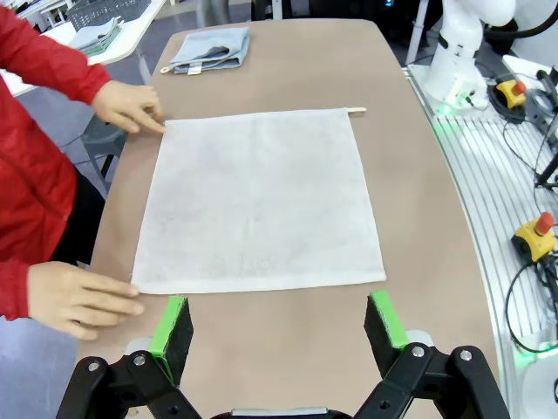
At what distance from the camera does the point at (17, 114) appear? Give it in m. 0.402
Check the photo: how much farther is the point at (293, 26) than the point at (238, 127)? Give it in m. 0.205
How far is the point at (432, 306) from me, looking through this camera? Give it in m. 0.379
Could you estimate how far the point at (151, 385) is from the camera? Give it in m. 0.081
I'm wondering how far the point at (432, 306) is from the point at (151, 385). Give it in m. 0.392
